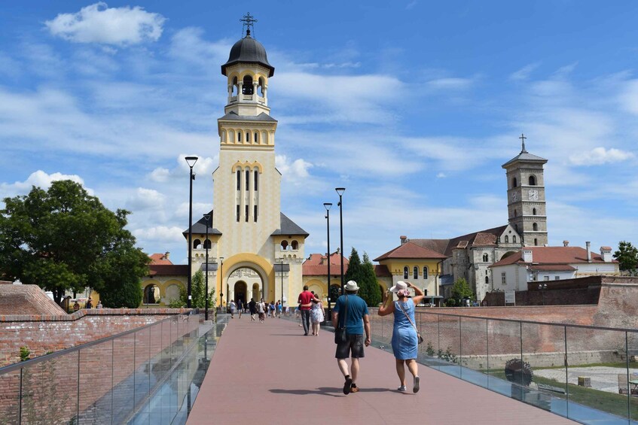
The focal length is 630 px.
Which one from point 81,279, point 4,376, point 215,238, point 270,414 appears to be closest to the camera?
point 4,376

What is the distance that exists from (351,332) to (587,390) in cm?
355

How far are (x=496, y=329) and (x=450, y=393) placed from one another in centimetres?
220

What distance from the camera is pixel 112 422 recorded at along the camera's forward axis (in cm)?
671

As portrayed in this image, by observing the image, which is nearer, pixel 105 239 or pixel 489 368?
pixel 489 368

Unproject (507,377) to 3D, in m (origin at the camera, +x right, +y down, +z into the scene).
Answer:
(3.19, 2.79, 10.75)

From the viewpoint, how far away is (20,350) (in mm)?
25844

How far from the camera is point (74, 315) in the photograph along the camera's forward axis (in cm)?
2822

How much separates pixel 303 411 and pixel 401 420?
1.36 meters

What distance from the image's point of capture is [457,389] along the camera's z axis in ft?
33.8

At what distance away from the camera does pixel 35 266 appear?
48.4 meters

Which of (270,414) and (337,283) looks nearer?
(270,414)

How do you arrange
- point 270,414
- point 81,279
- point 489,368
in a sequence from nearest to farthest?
point 270,414 → point 489,368 → point 81,279

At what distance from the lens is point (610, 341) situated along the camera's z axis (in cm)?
831

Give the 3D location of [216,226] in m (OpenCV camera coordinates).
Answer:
(-10.68, 1.41, 66.19)

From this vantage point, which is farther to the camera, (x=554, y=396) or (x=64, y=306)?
(x=64, y=306)

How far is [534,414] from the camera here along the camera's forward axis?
8211mm

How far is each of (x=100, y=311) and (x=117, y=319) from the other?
861 mm

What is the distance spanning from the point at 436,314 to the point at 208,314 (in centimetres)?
2619

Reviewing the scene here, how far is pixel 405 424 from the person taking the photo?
7.55 m

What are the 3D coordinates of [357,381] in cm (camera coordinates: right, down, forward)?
(67, 295, 1105)

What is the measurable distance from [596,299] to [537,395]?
45.3 m

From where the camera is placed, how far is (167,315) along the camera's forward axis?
101 ft
